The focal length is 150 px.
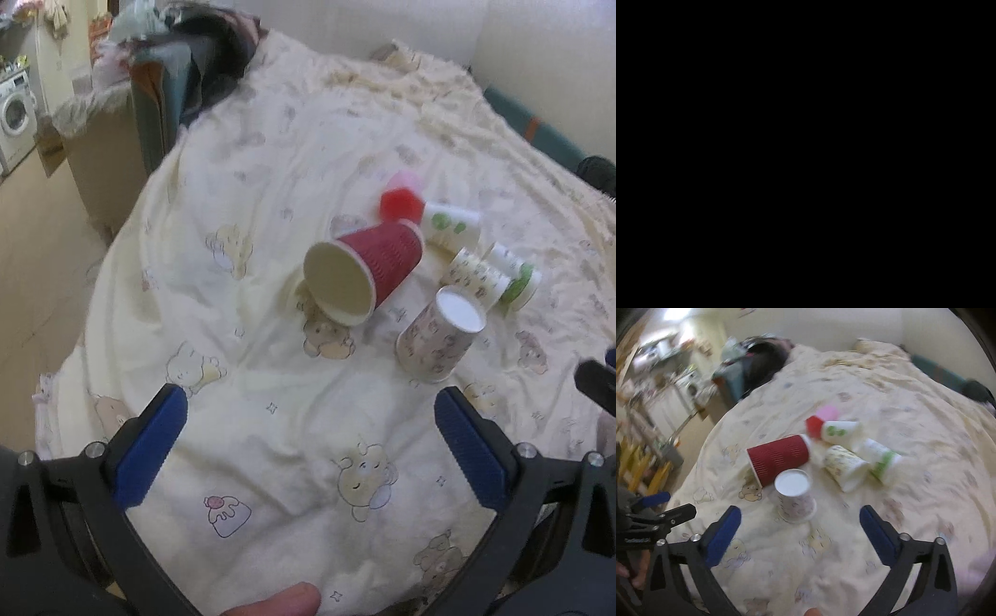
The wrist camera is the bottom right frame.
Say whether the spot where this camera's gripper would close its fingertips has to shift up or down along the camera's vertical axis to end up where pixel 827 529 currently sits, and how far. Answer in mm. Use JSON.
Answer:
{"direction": "down", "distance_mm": 66}

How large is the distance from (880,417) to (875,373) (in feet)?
1.856

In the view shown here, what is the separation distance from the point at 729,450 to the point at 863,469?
13.29 inches

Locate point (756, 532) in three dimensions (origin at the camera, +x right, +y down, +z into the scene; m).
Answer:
(-0.074, 0.116, 0.226)

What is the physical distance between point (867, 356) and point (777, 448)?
3.941 ft

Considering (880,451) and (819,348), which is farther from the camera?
(819,348)

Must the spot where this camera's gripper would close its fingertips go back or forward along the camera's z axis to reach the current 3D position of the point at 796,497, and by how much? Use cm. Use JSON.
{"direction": "forward", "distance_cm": 7.1}

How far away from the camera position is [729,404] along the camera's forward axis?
0.581 m

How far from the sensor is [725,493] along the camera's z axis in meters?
0.301

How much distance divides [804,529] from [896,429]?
14.14 inches

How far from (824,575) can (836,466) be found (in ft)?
0.608

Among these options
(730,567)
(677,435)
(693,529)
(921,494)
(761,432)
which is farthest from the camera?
(677,435)

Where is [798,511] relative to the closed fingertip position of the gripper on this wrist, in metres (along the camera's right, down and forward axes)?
(-0.003, 0.035, 0.092)

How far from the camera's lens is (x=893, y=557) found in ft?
0.179

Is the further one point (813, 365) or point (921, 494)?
point (813, 365)

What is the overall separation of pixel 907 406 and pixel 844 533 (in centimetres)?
51.2

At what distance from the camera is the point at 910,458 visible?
0.909 ft

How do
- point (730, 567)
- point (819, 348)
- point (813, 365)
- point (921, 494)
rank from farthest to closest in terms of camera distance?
point (819, 348)
point (813, 365)
point (921, 494)
point (730, 567)

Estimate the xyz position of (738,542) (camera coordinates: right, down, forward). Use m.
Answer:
(-0.105, 0.131, 0.207)

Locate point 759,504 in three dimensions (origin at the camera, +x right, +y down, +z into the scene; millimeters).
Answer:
(-82, 76, 274)

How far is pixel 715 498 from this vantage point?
29.5 centimetres

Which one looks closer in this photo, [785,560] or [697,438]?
[785,560]

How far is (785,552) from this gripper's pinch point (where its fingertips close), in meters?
0.128

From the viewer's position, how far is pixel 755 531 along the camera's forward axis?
0.226 meters

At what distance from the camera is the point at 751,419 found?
0.437 m

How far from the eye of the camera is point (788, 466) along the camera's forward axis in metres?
0.291

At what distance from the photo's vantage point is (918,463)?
0.265 m
